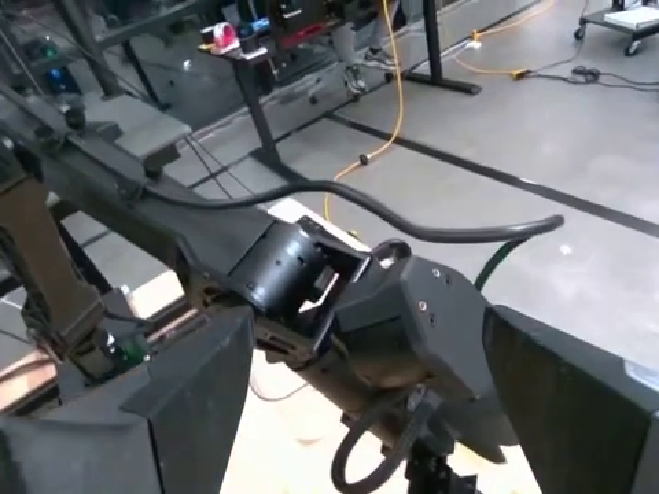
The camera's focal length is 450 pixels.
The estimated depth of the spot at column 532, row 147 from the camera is 2.30 meters.
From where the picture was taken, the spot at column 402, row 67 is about 3.50 meters away.
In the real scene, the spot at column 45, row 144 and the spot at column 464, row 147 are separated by 2.40 meters, point to point.
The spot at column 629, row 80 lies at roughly 2.55 meters from the camera.
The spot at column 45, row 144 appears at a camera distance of 0.31 meters.
